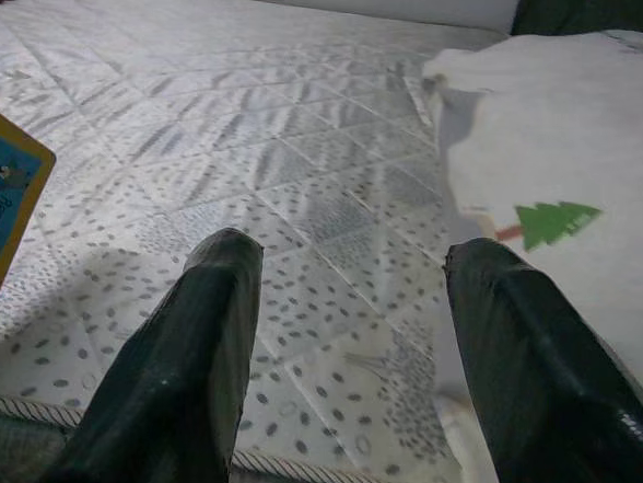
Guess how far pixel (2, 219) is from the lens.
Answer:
Seen from the camera, pixel (2, 219) lies at a depth of 294 mm.
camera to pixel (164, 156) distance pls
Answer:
From the lens, pixel (164, 156) is about 521 mm away.
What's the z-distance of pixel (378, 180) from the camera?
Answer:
The distance between the lens and pixel (378, 180) is 538 mm.
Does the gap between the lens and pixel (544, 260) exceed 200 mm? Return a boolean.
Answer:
true
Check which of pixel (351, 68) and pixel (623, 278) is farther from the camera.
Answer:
Of the two, pixel (351, 68) and pixel (623, 278), the farther is pixel (351, 68).
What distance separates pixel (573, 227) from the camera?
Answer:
The scene depth at pixel (573, 227) is 272 mm.
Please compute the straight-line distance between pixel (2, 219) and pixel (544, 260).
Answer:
Going straight from pixel (2, 219) to pixel (544, 260) covers 348 mm.
